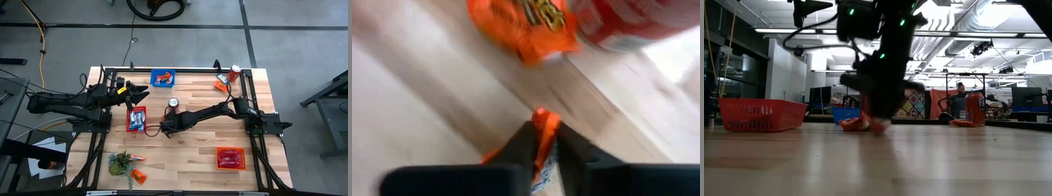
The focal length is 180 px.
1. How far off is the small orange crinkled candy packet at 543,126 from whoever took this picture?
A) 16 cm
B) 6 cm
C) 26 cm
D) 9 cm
D)
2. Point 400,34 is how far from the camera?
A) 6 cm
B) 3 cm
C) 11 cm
C)
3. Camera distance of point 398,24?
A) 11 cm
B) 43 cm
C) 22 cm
A)
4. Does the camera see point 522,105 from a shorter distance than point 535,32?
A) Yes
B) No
B)
